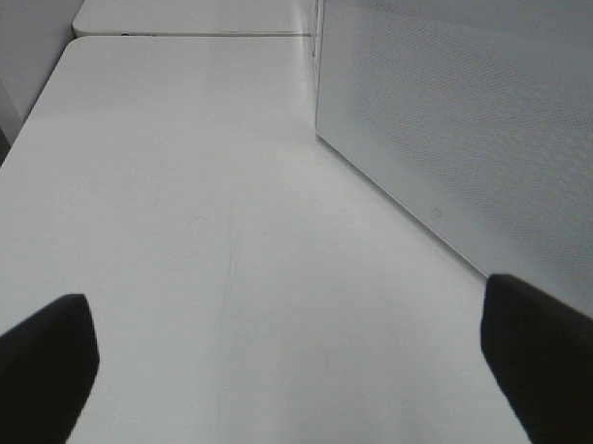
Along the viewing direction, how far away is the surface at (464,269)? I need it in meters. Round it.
Close to 0.44 m.
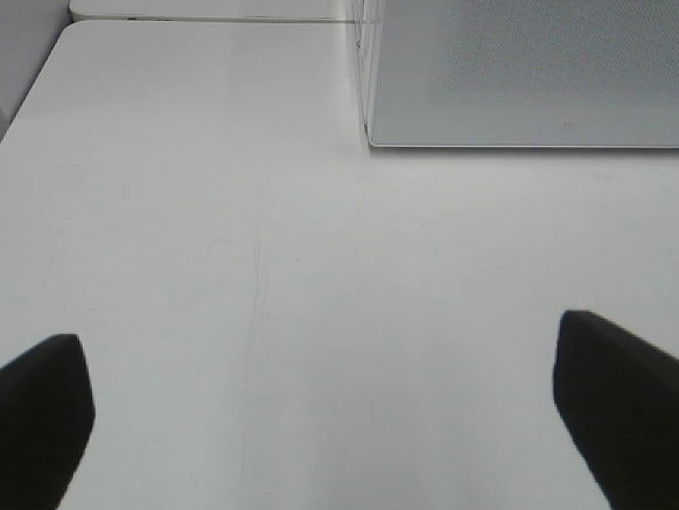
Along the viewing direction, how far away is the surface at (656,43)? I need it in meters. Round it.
Close to 0.46 m.
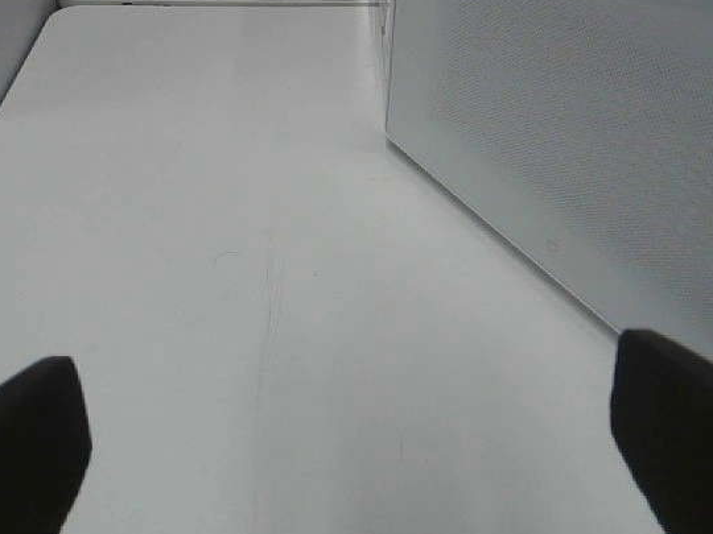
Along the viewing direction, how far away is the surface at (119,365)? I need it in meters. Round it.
Close to 0.42 m.
